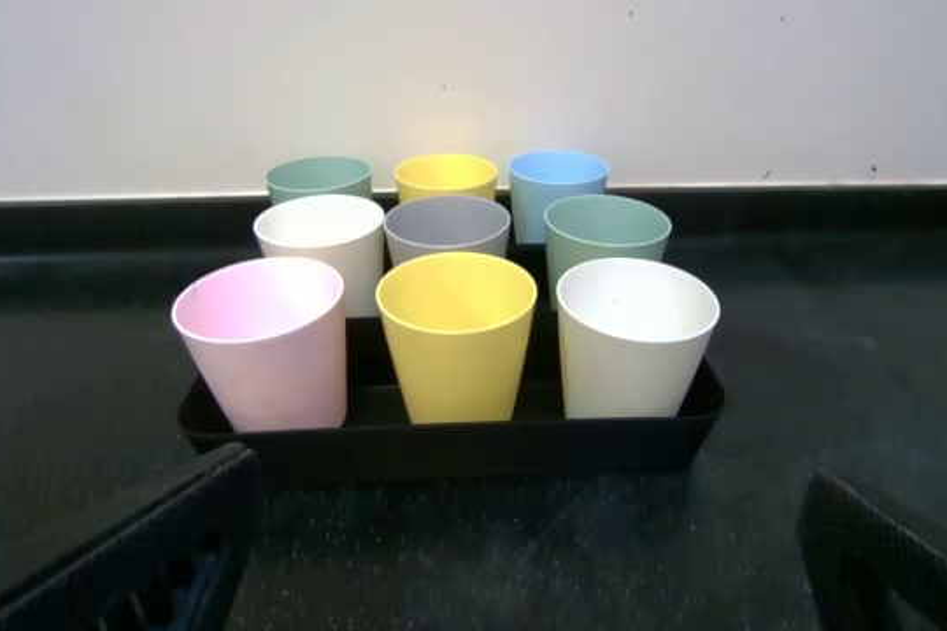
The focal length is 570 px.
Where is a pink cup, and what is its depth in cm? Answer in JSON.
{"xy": [258, 316], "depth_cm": 29.5}
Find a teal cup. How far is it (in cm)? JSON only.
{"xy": [602, 226], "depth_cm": 36.1}
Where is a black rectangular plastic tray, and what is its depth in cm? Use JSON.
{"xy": [383, 447], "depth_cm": 26.3}
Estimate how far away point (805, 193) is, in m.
0.50
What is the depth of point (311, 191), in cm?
37.4
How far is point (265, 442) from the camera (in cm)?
25.4
